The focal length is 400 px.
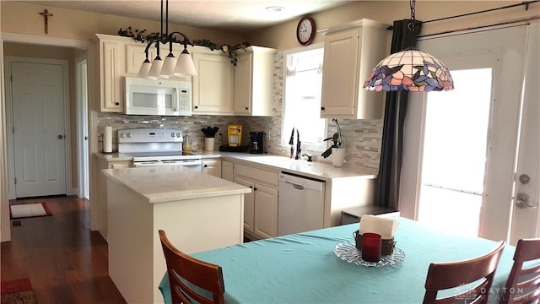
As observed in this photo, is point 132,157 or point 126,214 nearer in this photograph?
point 126,214

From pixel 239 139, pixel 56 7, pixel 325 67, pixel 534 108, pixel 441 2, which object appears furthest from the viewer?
pixel 239 139

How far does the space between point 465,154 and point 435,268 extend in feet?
6.28

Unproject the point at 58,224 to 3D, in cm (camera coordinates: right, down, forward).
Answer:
(-249, 85, 474)

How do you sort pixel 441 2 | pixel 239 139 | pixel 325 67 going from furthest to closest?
pixel 239 139
pixel 325 67
pixel 441 2

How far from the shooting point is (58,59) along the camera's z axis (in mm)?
6086

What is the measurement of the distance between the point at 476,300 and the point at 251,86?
12.1 feet

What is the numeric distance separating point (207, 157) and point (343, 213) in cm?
197

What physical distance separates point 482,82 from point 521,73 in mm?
247

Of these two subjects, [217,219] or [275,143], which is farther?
[275,143]

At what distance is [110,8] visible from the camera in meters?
4.21

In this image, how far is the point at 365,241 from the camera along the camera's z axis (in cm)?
167

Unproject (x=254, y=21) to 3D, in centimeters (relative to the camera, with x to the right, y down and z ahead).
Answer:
(-18, -150, 464)

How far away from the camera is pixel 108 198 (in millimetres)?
3156

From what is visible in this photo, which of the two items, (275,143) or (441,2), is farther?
(275,143)

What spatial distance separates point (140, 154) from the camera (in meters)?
4.62

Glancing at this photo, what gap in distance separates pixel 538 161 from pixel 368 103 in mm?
1290

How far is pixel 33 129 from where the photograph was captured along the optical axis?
601 centimetres

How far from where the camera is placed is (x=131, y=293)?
8.91 ft

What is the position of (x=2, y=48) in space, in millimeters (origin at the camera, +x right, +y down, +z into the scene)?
(-2621, -1011, 3943)

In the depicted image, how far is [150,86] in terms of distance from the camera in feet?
14.6

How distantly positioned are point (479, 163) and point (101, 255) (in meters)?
3.29

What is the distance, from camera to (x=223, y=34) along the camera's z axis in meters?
5.30
